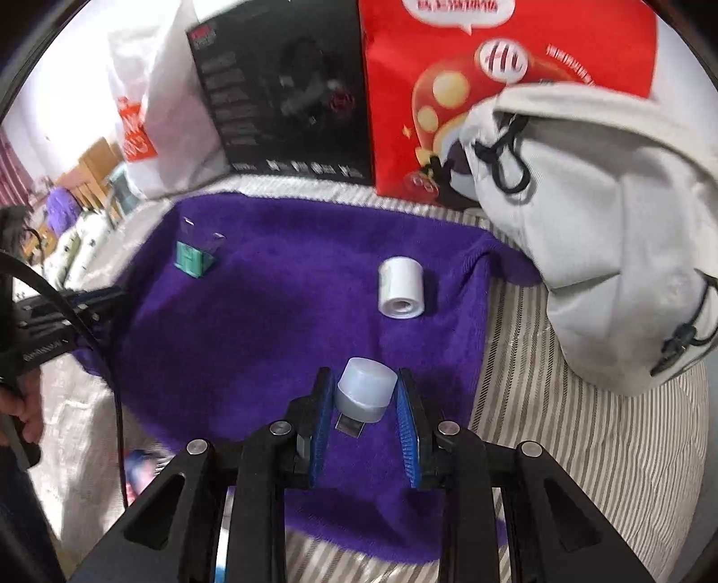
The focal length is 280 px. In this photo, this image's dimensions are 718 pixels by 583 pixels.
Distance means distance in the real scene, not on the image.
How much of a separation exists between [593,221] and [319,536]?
0.206 meters

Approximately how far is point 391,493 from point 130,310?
0.943 ft

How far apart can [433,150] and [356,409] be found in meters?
0.197

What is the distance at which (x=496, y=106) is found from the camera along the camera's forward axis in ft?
0.347

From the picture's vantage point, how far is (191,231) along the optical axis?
0.253m

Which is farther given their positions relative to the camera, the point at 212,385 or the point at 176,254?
the point at 176,254

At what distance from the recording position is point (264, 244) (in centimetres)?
23.7

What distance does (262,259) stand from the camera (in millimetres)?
228

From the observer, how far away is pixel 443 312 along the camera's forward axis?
18.3 cm

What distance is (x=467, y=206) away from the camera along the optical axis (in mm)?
227

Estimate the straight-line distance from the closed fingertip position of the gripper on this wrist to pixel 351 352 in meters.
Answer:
0.049

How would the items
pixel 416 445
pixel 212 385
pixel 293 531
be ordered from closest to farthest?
pixel 416 445 → pixel 293 531 → pixel 212 385

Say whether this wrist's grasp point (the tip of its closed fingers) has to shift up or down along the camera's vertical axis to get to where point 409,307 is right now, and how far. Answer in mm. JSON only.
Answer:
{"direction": "up", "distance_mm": 35}

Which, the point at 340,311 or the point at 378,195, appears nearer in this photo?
the point at 340,311

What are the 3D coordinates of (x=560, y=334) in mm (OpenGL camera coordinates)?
(136, -20, -156)

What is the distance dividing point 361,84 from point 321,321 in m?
0.202

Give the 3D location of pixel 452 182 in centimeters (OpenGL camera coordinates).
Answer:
(7.5, 10.5, -21.1)

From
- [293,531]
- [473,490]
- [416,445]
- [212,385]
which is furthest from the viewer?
[212,385]

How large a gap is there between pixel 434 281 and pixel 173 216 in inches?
11.32

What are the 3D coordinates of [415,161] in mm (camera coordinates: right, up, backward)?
(43, 123, -210)

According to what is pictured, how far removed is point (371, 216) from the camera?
20.1 cm

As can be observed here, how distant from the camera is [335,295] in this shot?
0.202 m

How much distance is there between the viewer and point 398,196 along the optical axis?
0.253m

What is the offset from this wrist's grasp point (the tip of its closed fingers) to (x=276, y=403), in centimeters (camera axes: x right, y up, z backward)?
(-5.8, -2.6, -3.4)

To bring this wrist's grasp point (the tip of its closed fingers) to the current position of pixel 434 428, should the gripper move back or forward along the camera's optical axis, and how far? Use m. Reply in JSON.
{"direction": "back", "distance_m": 0.052}

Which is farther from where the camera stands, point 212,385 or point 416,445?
point 212,385

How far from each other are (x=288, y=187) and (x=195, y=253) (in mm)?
136
